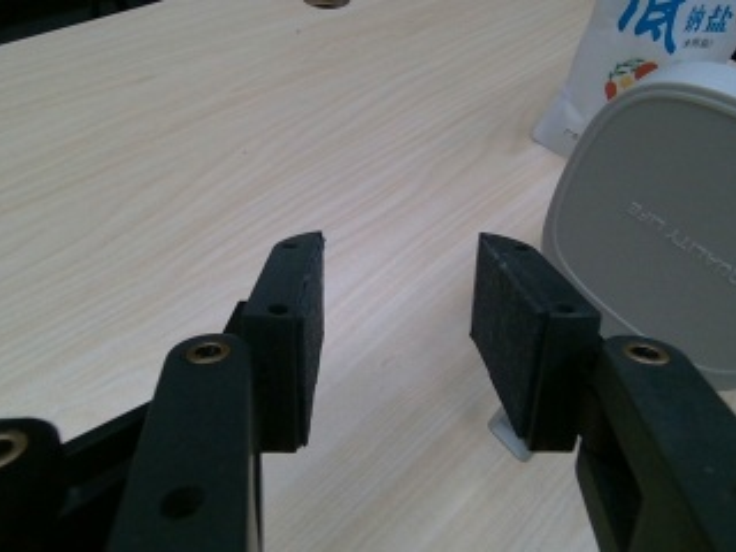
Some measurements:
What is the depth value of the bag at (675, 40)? 29 centimetres
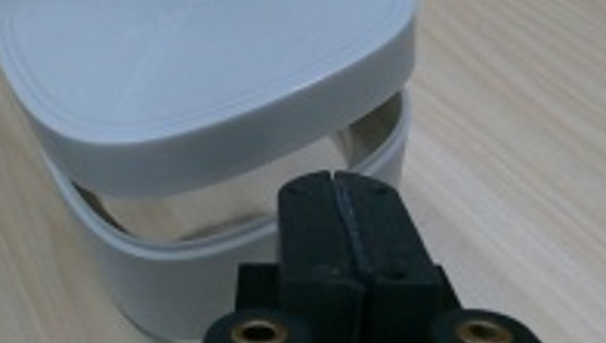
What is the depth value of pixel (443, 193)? 25 centimetres
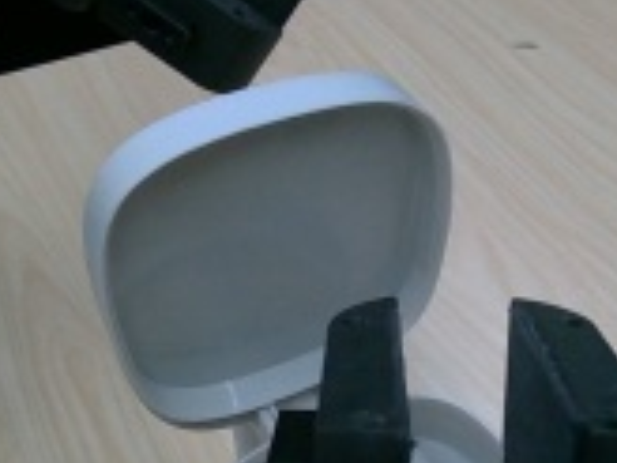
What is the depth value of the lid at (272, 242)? 16 centimetres
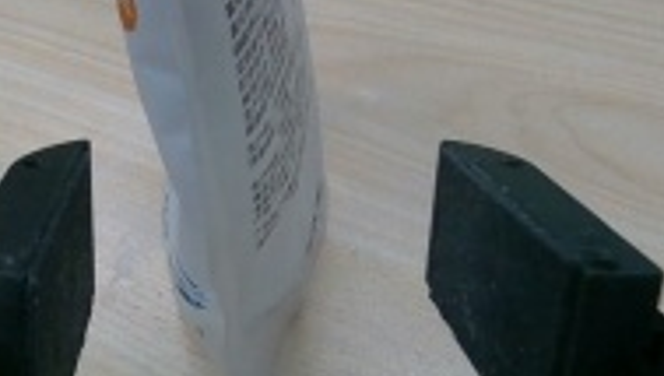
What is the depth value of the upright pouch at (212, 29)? 9 centimetres
